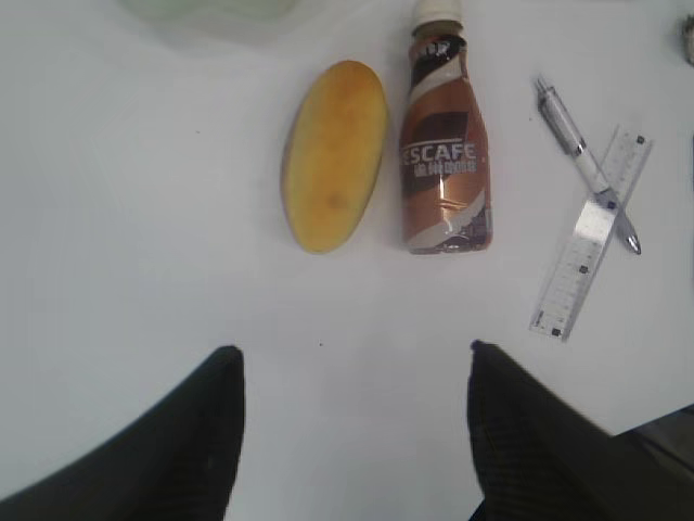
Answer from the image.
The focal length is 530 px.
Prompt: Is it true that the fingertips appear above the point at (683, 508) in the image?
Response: yes

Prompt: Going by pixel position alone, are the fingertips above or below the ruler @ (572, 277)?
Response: below

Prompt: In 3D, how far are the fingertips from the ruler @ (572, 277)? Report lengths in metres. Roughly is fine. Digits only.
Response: 0.31

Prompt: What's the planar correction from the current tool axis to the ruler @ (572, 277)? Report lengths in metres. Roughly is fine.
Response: right 0.16; down 0.09

